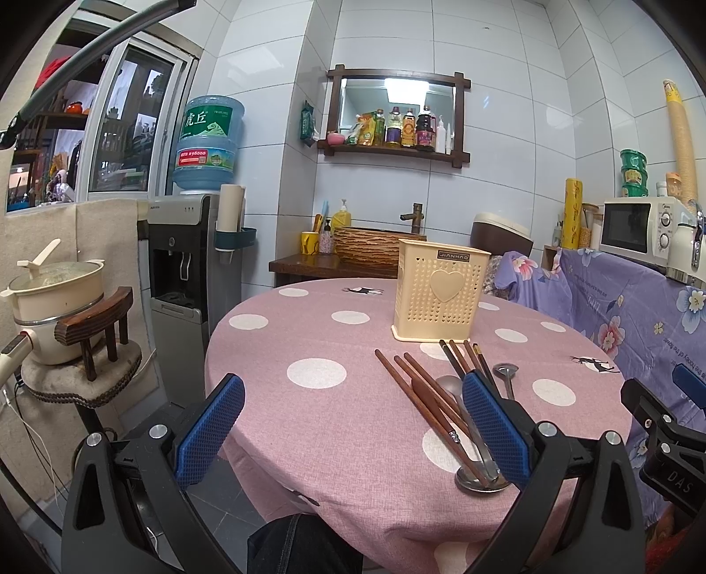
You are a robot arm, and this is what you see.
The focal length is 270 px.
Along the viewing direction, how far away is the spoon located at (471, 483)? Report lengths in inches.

6.2 inches.

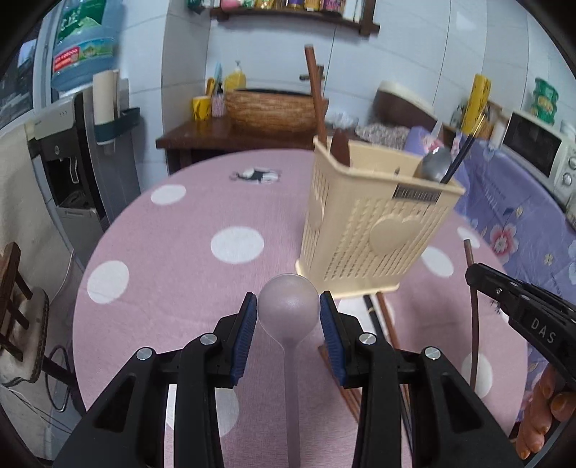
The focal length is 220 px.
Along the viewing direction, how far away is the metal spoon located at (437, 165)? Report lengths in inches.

7.2 inches.

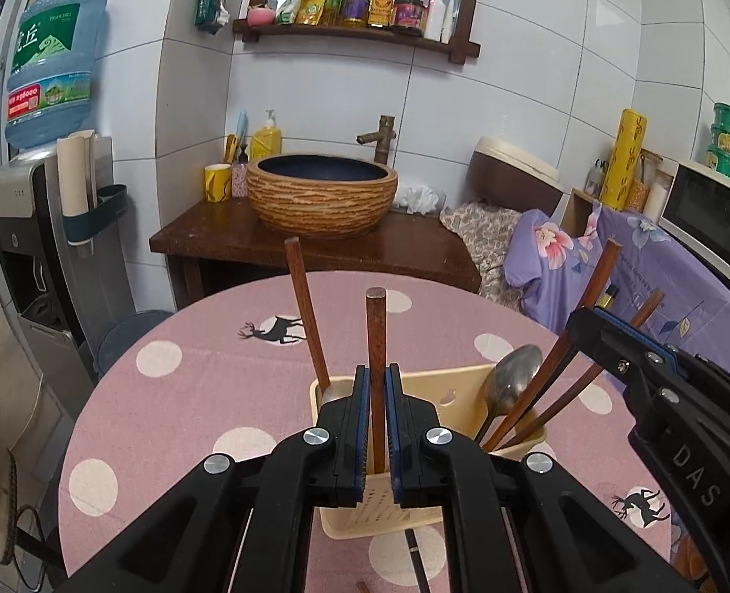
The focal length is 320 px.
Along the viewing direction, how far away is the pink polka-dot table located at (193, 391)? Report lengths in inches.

13.2 inches.

